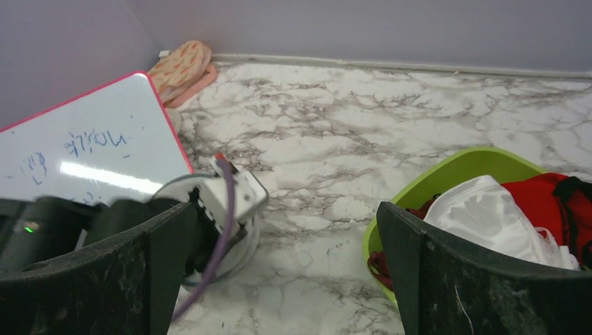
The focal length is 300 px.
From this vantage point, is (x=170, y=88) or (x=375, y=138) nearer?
(x=375, y=138)

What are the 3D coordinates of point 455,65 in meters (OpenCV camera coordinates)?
(0.354, -0.233, 0.675)

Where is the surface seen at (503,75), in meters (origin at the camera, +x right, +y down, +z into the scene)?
(0.430, -0.197, 0.627)

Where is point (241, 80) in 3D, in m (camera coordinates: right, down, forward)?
(-0.152, -0.237, 0.803)

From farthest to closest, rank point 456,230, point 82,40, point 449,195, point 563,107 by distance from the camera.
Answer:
point 82,40
point 563,107
point 449,195
point 456,230

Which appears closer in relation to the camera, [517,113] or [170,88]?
[517,113]

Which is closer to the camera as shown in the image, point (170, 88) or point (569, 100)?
point (569, 100)

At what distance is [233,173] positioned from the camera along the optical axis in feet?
1.00

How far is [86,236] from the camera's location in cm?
25.2

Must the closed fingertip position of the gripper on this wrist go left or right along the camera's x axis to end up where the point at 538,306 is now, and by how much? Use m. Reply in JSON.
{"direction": "right", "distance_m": 0.049}

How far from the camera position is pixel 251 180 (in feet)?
1.00

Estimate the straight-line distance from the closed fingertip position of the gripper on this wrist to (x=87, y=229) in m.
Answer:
0.21

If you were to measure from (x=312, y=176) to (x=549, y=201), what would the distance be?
35.5 centimetres

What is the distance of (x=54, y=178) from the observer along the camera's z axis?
1.843 feet

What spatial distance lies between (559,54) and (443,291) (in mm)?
744

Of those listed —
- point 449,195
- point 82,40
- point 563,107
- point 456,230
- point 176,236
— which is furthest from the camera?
point 82,40

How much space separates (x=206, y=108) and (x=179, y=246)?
27.04 inches

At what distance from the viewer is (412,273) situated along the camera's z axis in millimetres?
104

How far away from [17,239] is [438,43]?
75.2 cm

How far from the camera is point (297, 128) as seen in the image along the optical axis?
66.0cm

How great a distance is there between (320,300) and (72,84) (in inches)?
32.01

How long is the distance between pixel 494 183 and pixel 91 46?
0.98 m

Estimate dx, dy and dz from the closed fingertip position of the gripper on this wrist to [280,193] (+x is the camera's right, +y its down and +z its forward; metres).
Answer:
(-0.027, 0.027, 0.422)

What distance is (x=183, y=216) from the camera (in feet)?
0.44

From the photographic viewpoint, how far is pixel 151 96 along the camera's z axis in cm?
59.8

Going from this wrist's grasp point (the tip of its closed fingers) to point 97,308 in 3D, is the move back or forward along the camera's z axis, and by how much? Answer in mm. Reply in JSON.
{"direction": "back", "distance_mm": 73}

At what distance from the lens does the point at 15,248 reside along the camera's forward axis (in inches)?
8.62
